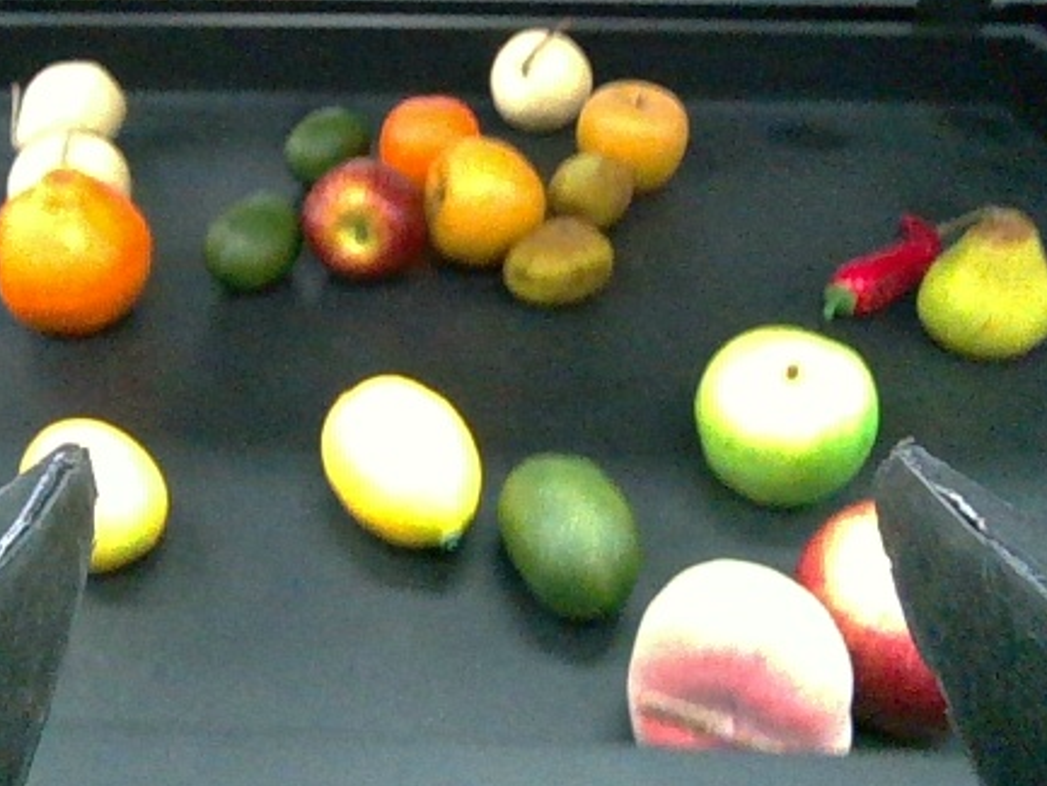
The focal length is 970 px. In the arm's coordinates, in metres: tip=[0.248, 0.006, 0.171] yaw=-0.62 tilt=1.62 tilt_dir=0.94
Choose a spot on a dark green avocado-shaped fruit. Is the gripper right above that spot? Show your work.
Dark green avocado-shaped fruit: at (569, 530)
Spot straight below the gripper: below the picture
Gap right in the picture ≈ 0.058 m
Gap up in the picture ≈ 0.238 m
Picture right, in the arm's axes = (cos(yaw), sin(yaw)) = (cos(-0.62), sin(-0.62)) = (0.814, -0.581)
Picture up, in the arm's axes = (-sin(yaw), cos(yaw)) = (0.581, 0.814)
Move = gap right × picture right + gap up × picture up = 0.058 × (0.814, -0.581) + 0.238 × (0.581, 0.814) = (0.185, 0.160) m
New position = tip + move = (0.248, 0.006) + (0.185, 0.160) = (0.433, 0.166) m
Distance to move = √(0.185² + 0.160²) = 0.245 m
Lined up (within 0.02 m)? 0.245 ≥ 0.02, so no
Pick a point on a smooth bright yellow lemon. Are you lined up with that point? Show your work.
Smooth bright yellow lemon: at (400, 458)
Spot straight below the gripper: below the picture
Gap right in the picture ≈ -0.014 m
Gap up in the picture ≈ 0.278 m
Picture right, in the arm's axes = (cos(yaw), sin(yaw)) = (cos(-0.62), sin(-0.62)) = (0.814, -0.581)
Picture up, in the arm's axes = (-sin(yaw), cos(yaw)) = (0.581, 0.814)
Move = gap right × picture right + gap up × picture up = -0.014 × (0.814, -0.581) + 0.278 × (0.581, 0.814) = (0.150, 0.234) m
New position = tip + move = (0.248, 0.006) + (0.150, 0.234) = (0.398, 0.240) m
Distance to move = √(0.150² + 0.234²) = 0.278 m
Lined up (within 0.02 m)? 0.278 ≥ 0.02, so no
